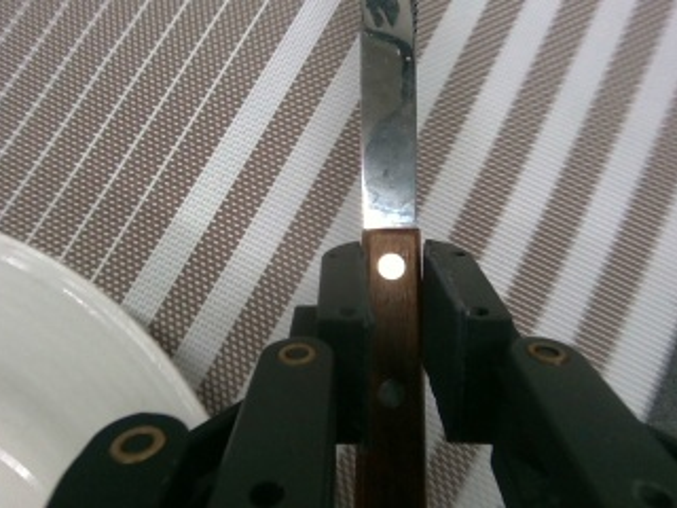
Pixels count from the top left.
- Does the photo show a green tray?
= no
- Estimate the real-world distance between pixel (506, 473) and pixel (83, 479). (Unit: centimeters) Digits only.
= 5.8
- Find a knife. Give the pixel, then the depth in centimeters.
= (390, 255), 9.2 cm
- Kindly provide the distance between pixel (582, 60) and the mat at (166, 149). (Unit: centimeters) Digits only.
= 14.1
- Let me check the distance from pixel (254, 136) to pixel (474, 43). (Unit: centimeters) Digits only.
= 8.0
